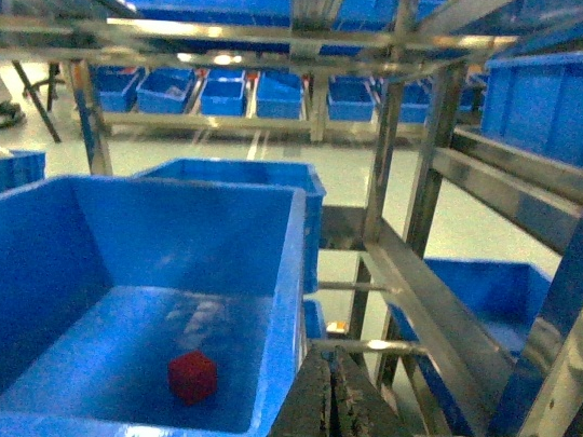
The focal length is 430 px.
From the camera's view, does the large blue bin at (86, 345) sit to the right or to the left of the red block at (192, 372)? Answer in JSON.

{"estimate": "left"}

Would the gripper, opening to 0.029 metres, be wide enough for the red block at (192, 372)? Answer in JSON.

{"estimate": false}

